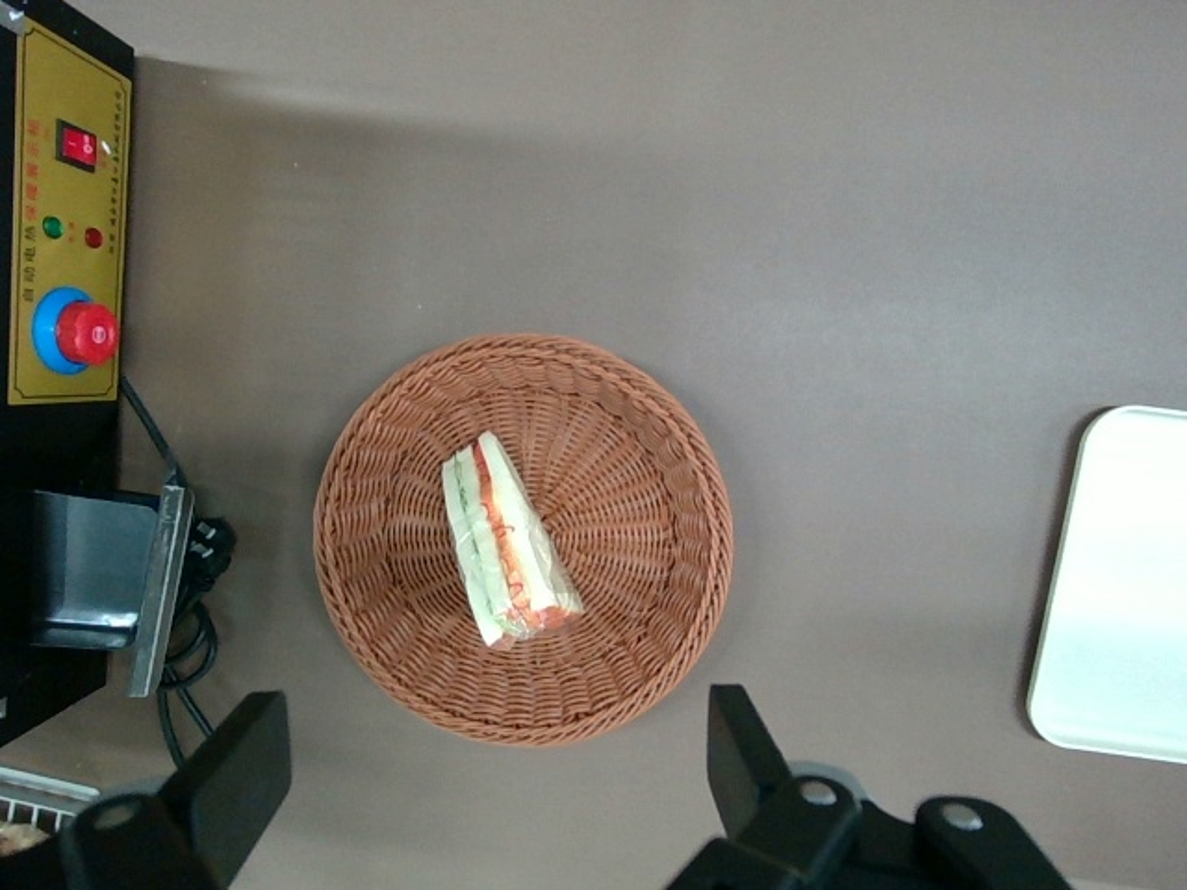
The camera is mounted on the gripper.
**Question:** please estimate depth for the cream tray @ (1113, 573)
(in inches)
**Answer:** about 21.0 in

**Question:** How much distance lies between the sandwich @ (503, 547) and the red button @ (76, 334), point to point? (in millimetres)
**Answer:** about 318 mm

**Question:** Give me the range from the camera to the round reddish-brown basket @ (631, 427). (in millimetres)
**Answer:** about 527 mm

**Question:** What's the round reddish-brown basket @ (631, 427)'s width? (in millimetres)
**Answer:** about 294 mm

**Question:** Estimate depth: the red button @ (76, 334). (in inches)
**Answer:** about 18.7 in

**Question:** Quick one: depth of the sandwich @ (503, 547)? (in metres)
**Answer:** about 0.484 m

